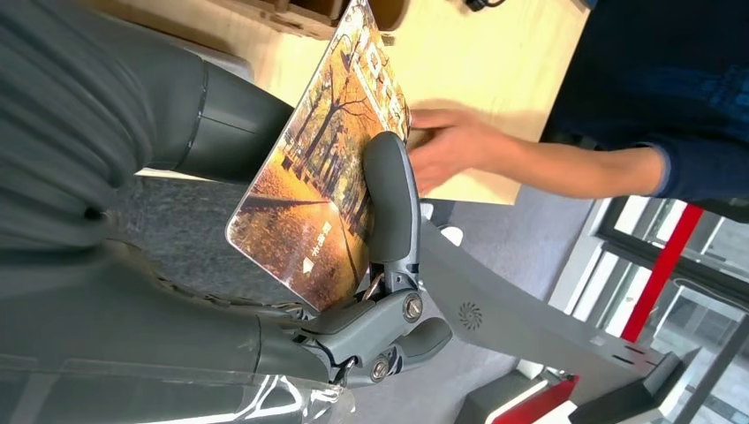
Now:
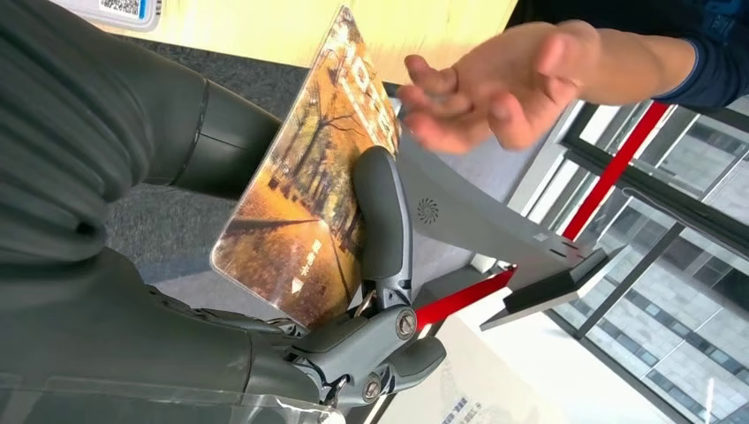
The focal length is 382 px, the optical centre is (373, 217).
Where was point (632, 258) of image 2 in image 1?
[703, 357]
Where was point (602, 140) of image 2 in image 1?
[639, 228]
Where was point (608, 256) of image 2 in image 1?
[682, 361]
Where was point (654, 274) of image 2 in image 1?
[732, 375]
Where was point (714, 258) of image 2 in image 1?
out of view
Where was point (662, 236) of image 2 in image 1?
[733, 330]
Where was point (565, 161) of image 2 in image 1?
[604, 253]
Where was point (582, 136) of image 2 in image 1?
[617, 227]
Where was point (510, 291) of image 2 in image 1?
[574, 405]
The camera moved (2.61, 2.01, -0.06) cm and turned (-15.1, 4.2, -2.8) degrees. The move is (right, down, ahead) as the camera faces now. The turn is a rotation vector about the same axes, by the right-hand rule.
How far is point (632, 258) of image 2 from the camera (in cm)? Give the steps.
Same point in image 1: (703, 357)
Lens distortion: small
With the camera's turn undone = (703, 357) rotated by (15.1, -4.2, 2.8) degrees = (635, 259)
Shift in x = 635 - 632 = 3 px, too small to triangulate
Estimated depth ≈ 294.5 cm
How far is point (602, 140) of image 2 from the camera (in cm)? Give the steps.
Same point in image 1: (639, 228)
Lens distortion: small
With the camera's turn undone = (639, 228) rotated by (15.1, -4.2, 2.8) degrees = (606, 140)
Shift in x = 606 - 602 = 4 px, too small to triangulate
Estimated depth ≈ 306.6 cm
